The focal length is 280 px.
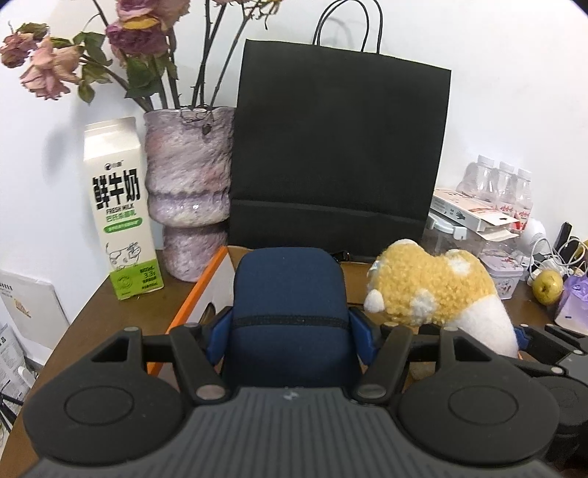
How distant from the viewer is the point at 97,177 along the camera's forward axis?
247 millimetres

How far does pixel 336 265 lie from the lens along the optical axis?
16.7cm

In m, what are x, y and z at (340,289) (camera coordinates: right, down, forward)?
(0.027, 0.025, 0.150)

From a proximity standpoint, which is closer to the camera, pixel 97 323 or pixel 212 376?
pixel 212 376

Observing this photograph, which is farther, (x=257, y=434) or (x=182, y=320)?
(x=182, y=320)

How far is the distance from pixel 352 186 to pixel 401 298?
192 millimetres

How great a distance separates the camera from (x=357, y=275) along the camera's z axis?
335mm

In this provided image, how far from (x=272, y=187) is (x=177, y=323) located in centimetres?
19.1

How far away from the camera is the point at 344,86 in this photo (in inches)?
10.66

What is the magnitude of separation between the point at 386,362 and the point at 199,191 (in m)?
0.290

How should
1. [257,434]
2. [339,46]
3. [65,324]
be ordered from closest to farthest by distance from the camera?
[257,434] < [339,46] < [65,324]

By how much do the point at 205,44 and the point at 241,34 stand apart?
0.510 ft

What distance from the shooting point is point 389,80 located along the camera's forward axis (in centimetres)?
25.9

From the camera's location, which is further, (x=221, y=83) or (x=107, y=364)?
(x=221, y=83)

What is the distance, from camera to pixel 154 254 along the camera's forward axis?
33.4cm

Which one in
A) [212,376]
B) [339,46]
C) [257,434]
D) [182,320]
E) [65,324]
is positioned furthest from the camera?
[65,324]

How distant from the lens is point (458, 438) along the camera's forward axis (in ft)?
0.124

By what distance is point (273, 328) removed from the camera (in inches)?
4.93

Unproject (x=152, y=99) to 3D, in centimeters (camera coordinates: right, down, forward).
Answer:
(-17.4, -18.2, 27.4)

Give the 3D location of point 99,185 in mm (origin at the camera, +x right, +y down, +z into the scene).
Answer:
(-220, -68, 252)

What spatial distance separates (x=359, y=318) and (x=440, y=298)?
0.222ft

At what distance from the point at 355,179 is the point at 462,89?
0.954 feet

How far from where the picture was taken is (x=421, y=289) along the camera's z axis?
0.156 metres
